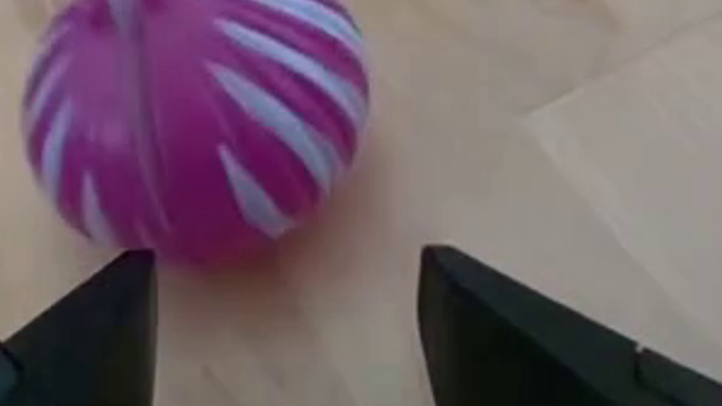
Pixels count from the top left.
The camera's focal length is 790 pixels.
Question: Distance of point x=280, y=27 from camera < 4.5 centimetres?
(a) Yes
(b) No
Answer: b

